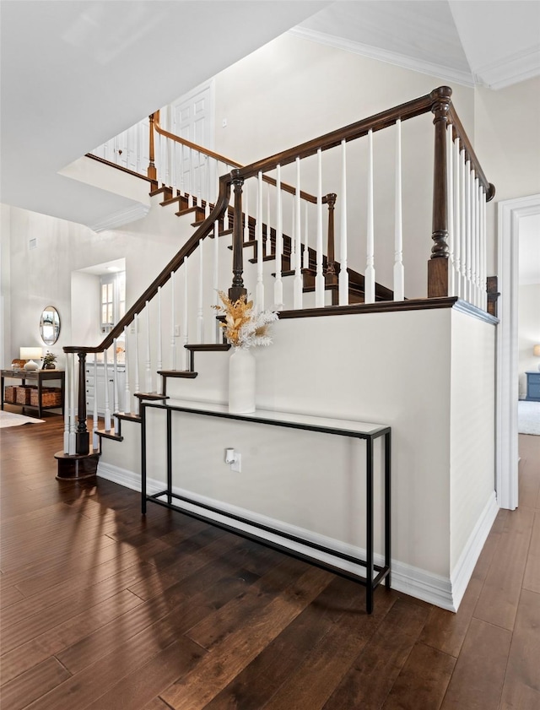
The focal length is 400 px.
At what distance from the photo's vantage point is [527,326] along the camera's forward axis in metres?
9.28

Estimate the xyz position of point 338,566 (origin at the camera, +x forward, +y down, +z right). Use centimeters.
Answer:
(206, 107, 35)

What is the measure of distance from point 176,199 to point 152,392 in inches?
103

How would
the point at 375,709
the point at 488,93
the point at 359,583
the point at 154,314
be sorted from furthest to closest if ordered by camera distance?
1. the point at 154,314
2. the point at 488,93
3. the point at 359,583
4. the point at 375,709

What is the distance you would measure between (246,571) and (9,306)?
28.2 feet

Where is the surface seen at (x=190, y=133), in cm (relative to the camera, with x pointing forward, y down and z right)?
(612, -334, -121)

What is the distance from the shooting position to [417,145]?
375cm

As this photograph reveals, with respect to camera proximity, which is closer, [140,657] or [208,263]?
[140,657]

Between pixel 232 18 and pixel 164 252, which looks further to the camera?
pixel 164 252

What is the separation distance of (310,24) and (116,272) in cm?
428

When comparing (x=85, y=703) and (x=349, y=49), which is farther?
(x=349, y=49)

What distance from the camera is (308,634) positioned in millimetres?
1596

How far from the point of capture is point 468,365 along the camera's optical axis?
6.88 feet

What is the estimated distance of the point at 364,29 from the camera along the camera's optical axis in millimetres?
3809

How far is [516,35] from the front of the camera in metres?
2.55

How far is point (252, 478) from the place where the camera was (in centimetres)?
242

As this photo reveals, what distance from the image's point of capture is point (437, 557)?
5.92ft

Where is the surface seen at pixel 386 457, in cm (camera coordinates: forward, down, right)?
(188, 47, 54)

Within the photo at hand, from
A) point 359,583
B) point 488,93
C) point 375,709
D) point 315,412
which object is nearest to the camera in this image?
point 375,709

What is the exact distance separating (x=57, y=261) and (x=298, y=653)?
7234mm

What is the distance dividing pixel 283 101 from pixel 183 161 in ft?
4.67

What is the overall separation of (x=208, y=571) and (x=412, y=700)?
1062 mm

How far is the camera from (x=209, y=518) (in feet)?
8.39
